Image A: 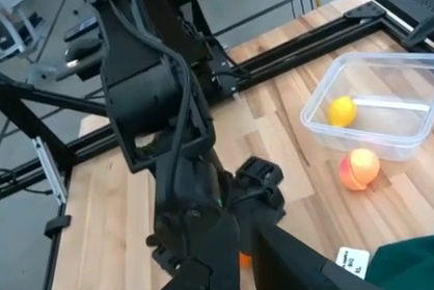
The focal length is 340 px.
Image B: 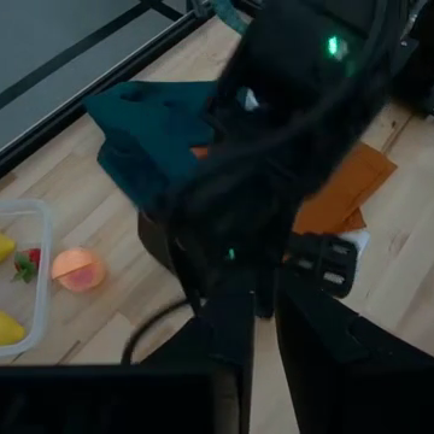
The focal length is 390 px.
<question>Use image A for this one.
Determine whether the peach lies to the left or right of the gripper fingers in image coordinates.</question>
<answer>Right</answer>
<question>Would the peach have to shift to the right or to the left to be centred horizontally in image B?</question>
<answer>Right</answer>
